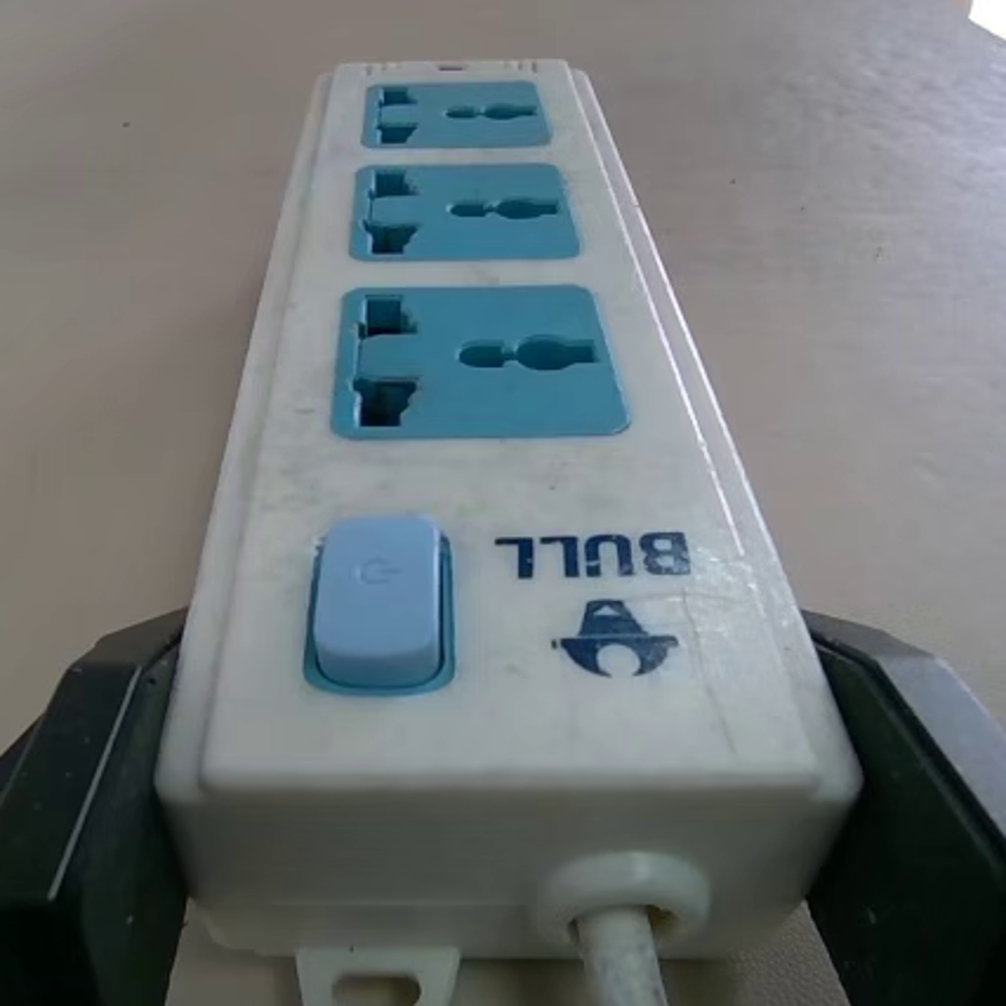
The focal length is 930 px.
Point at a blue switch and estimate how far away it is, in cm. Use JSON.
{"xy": [380, 604], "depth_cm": 8.0}
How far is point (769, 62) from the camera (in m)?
0.265
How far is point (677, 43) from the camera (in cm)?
28.2
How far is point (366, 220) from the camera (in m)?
0.139
